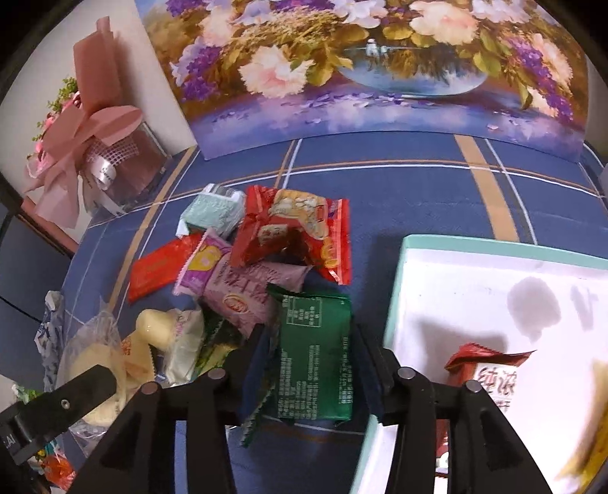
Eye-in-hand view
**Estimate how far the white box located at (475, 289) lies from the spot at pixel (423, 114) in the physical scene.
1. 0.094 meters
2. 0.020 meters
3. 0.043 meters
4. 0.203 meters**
4

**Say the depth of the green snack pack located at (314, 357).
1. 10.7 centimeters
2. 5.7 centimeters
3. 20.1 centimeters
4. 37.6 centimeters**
1

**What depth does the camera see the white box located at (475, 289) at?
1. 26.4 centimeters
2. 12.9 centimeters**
2

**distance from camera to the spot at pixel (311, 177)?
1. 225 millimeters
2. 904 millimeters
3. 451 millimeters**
1

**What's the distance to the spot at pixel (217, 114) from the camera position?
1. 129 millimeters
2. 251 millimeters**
2

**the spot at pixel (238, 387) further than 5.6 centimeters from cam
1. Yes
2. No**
1

